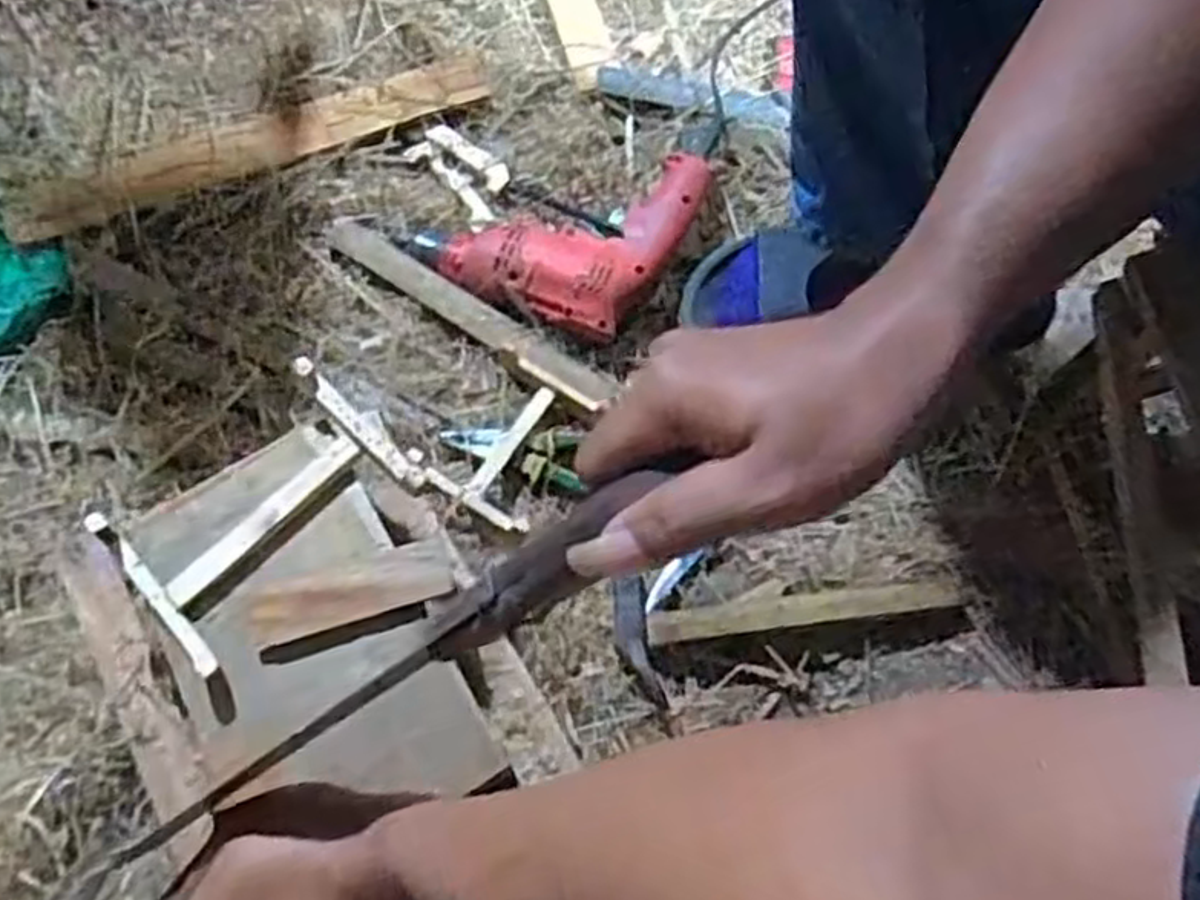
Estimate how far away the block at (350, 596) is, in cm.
51.1
